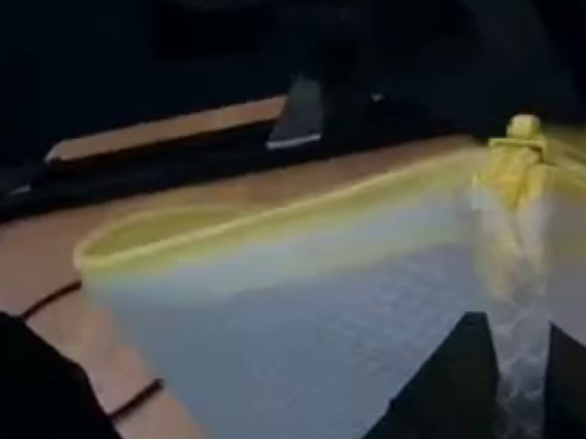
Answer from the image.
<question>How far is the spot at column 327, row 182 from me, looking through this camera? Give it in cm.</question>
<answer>60 centimetres</answer>
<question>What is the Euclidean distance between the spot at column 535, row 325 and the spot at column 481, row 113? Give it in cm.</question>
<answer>8 centimetres</answer>
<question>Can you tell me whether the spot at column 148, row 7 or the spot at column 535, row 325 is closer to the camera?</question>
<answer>the spot at column 535, row 325</answer>
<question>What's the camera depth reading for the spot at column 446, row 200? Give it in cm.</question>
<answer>12 centimetres</answer>
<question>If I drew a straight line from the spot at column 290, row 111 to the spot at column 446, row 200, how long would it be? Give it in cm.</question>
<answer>60 centimetres</answer>
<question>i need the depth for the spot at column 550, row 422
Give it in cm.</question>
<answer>7 centimetres</answer>
